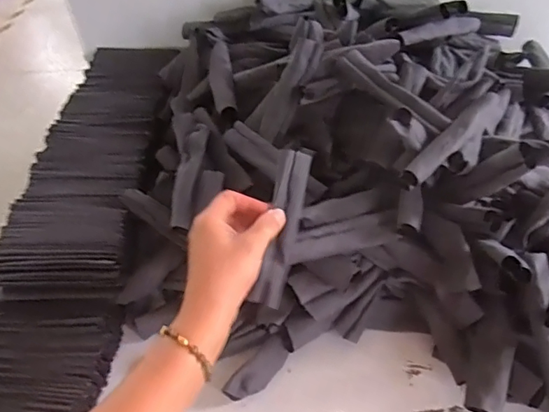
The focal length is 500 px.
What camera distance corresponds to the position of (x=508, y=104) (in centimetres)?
68.9

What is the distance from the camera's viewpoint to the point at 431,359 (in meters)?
0.56

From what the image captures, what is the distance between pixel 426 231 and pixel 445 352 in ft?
0.42

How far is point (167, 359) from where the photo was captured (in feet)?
1.25

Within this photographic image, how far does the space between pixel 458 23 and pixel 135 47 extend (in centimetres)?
55.4

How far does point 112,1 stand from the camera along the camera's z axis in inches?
33.80

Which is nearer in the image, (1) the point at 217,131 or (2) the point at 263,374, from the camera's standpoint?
(2) the point at 263,374

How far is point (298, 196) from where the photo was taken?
48.6 cm

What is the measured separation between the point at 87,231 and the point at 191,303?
0.968 ft

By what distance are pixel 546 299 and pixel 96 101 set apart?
71.9 cm

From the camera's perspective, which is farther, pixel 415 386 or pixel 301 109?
pixel 301 109

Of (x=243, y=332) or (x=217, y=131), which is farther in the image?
(x=217, y=131)

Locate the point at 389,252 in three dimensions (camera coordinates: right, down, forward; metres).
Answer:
(0.127, 0.052, 0.556)

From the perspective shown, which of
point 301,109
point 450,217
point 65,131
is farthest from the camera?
point 65,131

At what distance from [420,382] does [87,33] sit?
30.86 inches

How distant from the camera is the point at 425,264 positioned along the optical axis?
21.59 inches

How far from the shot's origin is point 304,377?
55.2cm

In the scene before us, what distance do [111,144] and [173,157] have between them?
0.12 m

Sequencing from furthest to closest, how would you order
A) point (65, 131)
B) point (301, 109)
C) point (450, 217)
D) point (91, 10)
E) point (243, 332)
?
point (91, 10) → point (65, 131) → point (301, 109) → point (243, 332) → point (450, 217)

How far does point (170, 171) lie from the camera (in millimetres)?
652

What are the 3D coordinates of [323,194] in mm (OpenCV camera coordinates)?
(57, -13, 581)

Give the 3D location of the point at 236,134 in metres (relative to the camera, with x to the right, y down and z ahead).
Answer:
(-0.049, -0.091, 0.636)

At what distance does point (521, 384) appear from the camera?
48.0 cm
